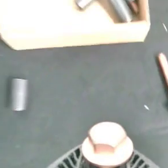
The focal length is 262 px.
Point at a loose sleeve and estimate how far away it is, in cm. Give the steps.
Position in the image: (18, 93)
Endpoints: (18, 110), (19, 79)
Size in pixels = √((19 - 18)² + (110 - 79)²) = 31 px
True size ≈ 3.4 cm
Depth = focal length × true size / size in pixels = 262 × 3.4 / 31 = 28.7 cm
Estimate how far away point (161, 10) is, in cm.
28.6
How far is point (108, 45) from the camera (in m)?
0.286
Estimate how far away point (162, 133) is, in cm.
28.6
